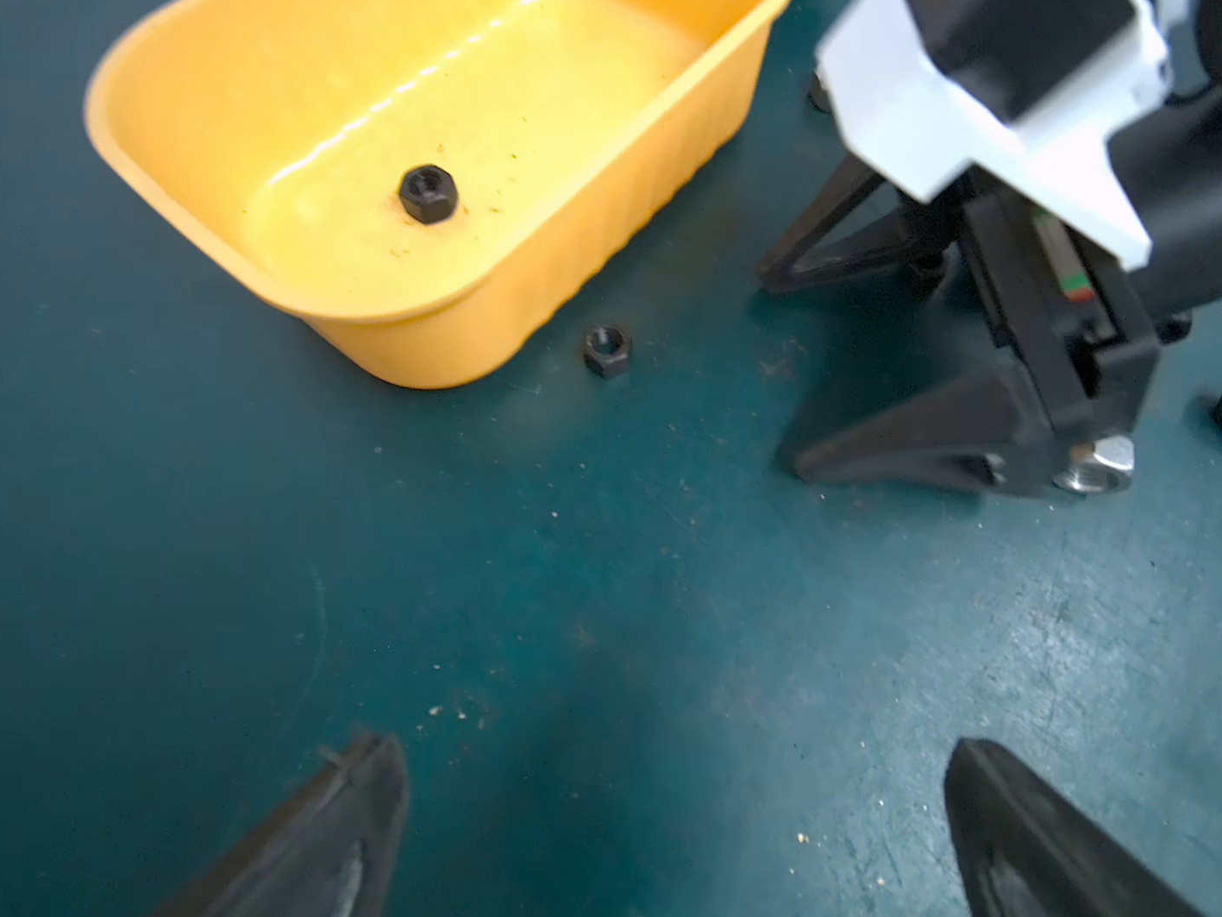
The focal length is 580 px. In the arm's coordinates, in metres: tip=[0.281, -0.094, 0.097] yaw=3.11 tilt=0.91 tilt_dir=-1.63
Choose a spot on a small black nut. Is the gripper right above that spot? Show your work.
Small black nut: pixel (607, 347)
Spot straight below the gripper: (667, 756)
Offset right in the image ≈ -0.024 m
Offset up in the image ≈ 0.135 m
Image right, in the arm's axes = (cos(yaw), sin(yaw)) = (cos(3.11), sin(3.11)) = (-1.000, 0.032)
Image up, in the arm's axes = (-sin(yaw), cos(yaw)) = (-0.032, -1.000)
Move = offset right * image right + offset up * image up = -0.024 * (-1.000, 0.032) + 0.135 * (-0.032, -1.000) = (0.020, -0.136) m
Target = tip + move = (0.281, -0.094) + (0.020, -0.136) = (0.301, -0.230) m
Distance to move = sqrt(0.020^2 + (-0.136)^2) = 0.137 m
Lined up (within 0.02 m)? 0.137 >= 0.02, so no
